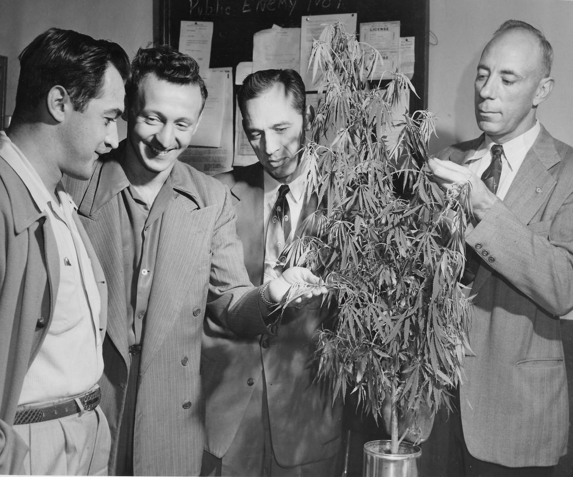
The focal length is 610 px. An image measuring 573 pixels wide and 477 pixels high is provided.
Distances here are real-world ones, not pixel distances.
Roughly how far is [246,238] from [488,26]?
114 centimetres

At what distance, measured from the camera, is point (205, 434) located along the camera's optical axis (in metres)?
2.15

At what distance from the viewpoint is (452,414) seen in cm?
209

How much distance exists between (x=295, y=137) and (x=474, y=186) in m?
0.63

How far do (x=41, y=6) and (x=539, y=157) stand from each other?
1863 mm

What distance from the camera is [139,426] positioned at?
202 centimetres

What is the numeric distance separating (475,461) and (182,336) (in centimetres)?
107

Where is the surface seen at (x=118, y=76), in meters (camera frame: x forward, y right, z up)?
(1.90, -0.52, 0.50)

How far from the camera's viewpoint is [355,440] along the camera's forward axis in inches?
86.0

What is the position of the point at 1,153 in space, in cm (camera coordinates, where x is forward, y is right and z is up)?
(166, -77, 23)

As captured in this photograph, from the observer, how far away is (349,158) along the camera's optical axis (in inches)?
74.1

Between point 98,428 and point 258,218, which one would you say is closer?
point 98,428

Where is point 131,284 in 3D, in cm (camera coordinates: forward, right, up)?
(205, -52, -16)

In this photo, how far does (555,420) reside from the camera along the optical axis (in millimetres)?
2043

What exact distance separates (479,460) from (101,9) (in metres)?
2.09

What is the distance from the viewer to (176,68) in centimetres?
210

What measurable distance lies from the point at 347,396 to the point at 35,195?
1.25 m

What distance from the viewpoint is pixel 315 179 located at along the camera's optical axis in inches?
75.1

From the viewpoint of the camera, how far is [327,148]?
1899 mm

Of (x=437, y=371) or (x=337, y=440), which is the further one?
(x=337, y=440)
